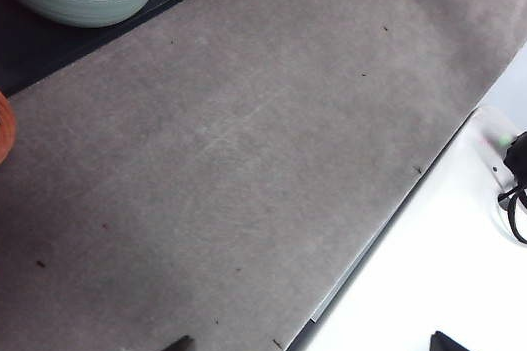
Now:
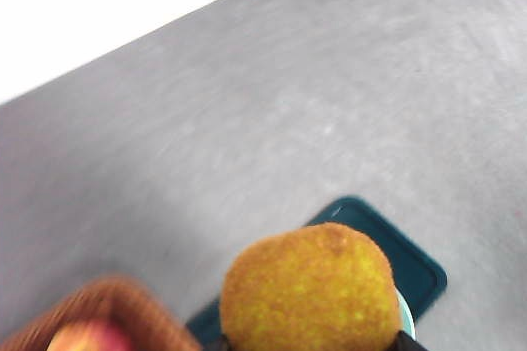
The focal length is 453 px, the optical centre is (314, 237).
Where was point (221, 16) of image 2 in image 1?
out of view
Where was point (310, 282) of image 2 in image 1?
out of view
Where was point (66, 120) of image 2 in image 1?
out of view
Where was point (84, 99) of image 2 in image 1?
out of view
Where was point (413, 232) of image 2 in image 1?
out of view
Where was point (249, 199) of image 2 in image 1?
out of view
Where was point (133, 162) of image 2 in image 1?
out of view
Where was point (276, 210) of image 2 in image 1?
out of view
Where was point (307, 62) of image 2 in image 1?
out of view
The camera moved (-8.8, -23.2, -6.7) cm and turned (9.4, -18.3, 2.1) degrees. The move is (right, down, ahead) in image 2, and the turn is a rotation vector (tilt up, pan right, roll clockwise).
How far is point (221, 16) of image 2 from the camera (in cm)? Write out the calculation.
Match in image 1: out of view, so can't triangulate
Estimated depth ~ 67.1 cm
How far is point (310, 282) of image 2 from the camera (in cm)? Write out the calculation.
Match in image 1: out of view, so can't triangulate
Estimated depth ~ 11.5 cm
